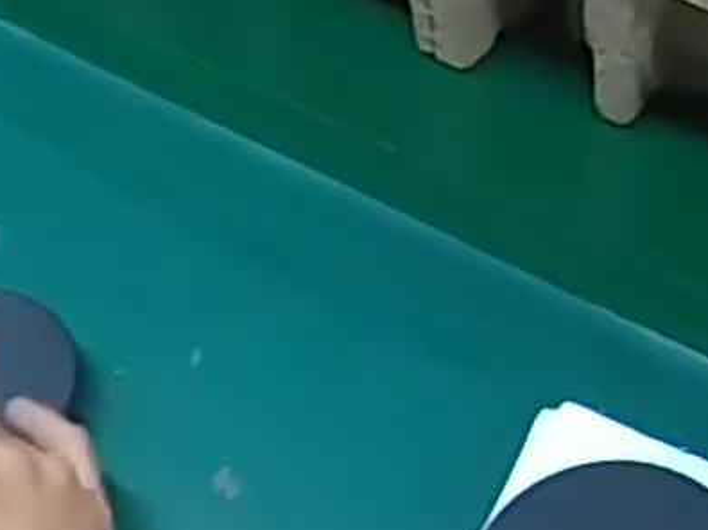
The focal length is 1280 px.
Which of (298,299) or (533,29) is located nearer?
(298,299)

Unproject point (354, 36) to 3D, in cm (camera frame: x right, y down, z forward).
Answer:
(0.1, -12.3, 69.0)

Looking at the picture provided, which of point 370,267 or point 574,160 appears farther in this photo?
point 574,160

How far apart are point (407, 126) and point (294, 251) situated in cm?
15.1

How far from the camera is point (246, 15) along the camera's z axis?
716mm

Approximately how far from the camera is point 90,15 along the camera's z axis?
785 millimetres

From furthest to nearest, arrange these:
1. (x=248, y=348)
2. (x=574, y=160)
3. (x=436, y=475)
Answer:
(x=574, y=160) > (x=248, y=348) > (x=436, y=475)

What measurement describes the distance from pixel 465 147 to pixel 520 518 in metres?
0.287

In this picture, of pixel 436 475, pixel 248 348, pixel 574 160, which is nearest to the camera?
pixel 436 475

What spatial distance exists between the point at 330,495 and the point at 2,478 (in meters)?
0.128

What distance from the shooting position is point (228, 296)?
54.7cm

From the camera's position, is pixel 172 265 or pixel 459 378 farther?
pixel 172 265

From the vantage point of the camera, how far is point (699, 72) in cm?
58.6

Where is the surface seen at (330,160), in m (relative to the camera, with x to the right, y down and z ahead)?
(-0.012, -0.058, 0.709)

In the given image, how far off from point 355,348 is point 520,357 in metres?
0.067

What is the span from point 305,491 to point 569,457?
10.6 cm

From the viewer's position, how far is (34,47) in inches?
25.92

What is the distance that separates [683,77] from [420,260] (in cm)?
16.3

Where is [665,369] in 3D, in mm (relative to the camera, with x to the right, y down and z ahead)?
(121, 41, 489)

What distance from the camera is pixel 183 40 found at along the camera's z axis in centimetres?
73.6

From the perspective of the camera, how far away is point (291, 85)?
712 mm

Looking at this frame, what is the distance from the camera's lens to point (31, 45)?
0.658m

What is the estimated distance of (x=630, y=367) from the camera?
1.612 ft
